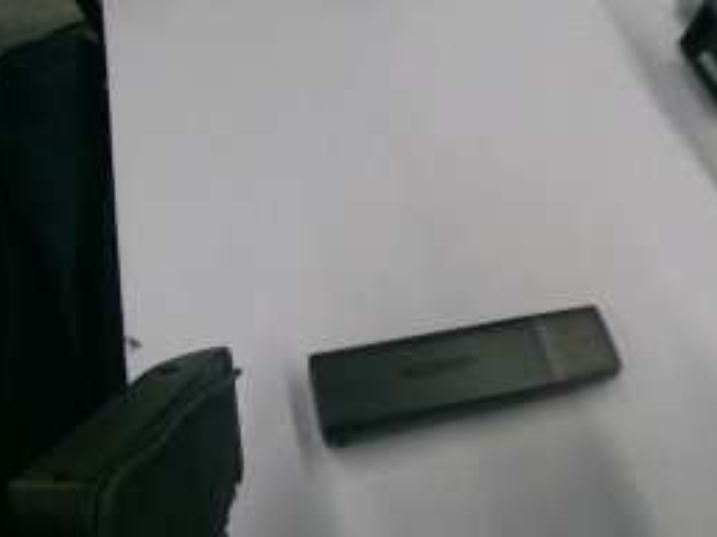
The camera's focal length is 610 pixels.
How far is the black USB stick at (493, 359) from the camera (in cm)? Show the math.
Actual size ≈ 6.0 cm
Opposite edges: (314, 402), (606, 332)
Size in pixels = √((606 - 314)² + (402 - 332)²) = 300 px
Distance = focal length · actual size / size in pixels = 610 · 6.0 / 300 = 12.2 cm
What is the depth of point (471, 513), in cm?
11.4
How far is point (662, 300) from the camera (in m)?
0.141
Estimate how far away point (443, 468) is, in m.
0.118
